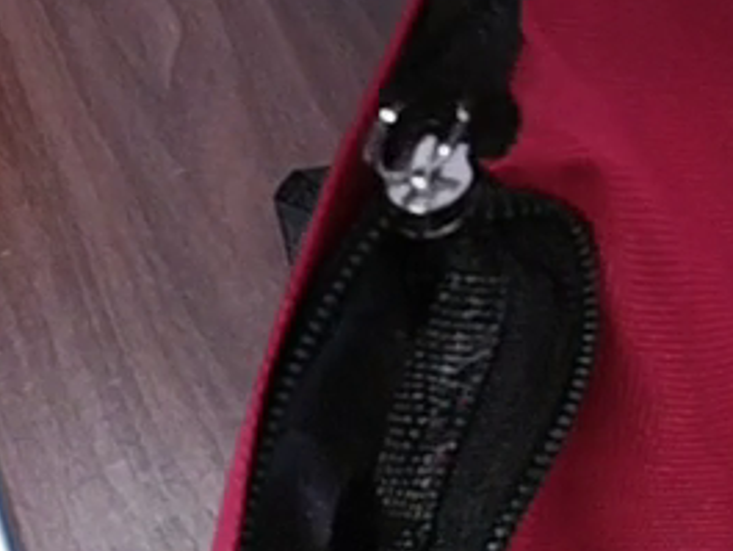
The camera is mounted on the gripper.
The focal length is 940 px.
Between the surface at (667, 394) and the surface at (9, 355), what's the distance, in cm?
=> 17.8 centimetres.
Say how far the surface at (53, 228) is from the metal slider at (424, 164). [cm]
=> 18.0 centimetres.
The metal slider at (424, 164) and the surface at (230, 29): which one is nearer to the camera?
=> The metal slider at (424, 164).
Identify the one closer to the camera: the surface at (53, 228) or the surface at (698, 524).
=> The surface at (698, 524).
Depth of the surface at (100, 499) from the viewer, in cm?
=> 22.2 centimetres.
